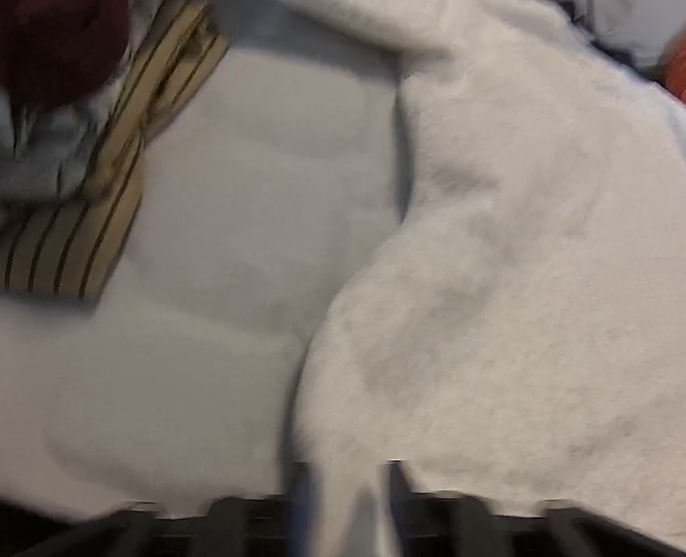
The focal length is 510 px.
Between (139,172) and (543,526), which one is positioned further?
(139,172)

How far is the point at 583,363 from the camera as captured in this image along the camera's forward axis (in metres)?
0.28

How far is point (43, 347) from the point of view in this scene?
18.7cm

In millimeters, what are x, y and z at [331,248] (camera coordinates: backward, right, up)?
(-262, -6, 15)

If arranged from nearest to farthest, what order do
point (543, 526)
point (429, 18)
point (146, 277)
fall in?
1. point (543, 526)
2. point (146, 277)
3. point (429, 18)

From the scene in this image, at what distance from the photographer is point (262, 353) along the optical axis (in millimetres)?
221

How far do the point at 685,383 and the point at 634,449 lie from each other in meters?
0.10

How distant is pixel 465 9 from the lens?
446 millimetres

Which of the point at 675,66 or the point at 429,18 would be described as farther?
the point at 675,66

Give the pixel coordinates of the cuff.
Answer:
[345, 538]

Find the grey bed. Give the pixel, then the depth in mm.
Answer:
(240, 171), 267 mm

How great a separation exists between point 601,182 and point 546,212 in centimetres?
10.9

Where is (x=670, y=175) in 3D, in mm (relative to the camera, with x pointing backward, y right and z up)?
(-491, 374, 134)

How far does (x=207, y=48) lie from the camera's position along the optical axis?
295mm

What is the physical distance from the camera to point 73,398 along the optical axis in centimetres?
18.2

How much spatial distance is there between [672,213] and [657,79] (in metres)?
0.42

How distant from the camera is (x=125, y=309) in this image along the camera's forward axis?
0.21 meters

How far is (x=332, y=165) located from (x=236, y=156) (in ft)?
0.18

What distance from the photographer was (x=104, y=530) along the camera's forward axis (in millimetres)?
78

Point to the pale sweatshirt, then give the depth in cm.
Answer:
(553, 280), 30.5 cm
